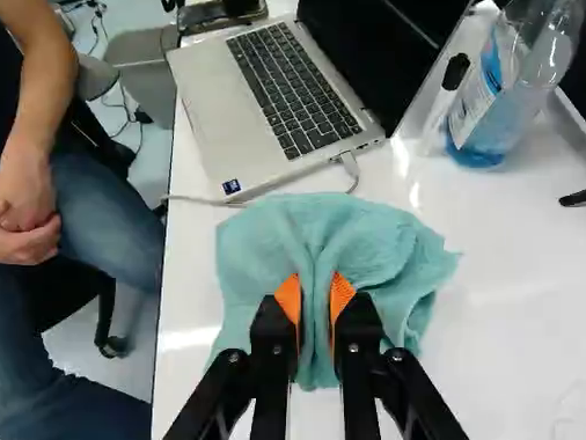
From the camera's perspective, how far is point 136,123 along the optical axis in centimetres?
159.6

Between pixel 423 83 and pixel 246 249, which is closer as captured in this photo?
pixel 246 249

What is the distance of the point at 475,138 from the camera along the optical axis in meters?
0.282

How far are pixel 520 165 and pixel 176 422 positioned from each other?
15.86 inches

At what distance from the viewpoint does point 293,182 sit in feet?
1.093

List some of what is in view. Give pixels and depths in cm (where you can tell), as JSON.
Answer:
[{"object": "open laptop", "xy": [268, 94], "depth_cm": 39.6}, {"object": "clear spray bottle", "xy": [493, 111]}]

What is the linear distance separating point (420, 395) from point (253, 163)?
0.293m

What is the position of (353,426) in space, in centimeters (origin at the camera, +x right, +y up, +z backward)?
(2.1, -7.1, -8.9)

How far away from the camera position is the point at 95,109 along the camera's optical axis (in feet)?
5.532

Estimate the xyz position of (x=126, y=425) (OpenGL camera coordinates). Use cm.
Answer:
(-41.5, -51.4, -68.0)

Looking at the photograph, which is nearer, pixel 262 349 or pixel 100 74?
pixel 262 349

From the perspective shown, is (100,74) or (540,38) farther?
(100,74)

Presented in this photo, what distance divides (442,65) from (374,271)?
0.382 m

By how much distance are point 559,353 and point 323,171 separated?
0.947 feet

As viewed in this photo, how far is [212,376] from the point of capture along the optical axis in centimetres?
11.3

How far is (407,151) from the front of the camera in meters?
0.339

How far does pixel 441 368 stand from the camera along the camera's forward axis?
22.1cm

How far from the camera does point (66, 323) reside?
42.45 inches
